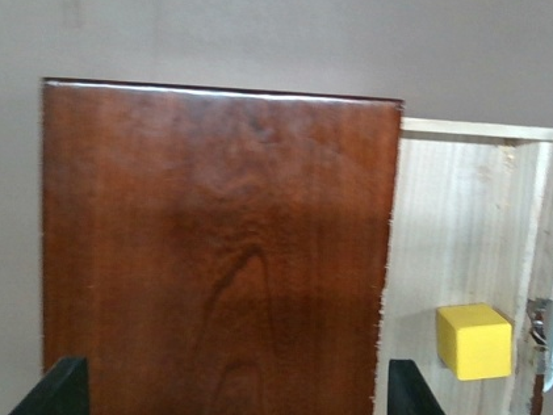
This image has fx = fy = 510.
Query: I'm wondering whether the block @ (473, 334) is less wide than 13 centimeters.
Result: Yes.
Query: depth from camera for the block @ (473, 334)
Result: 43.8 centimeters.
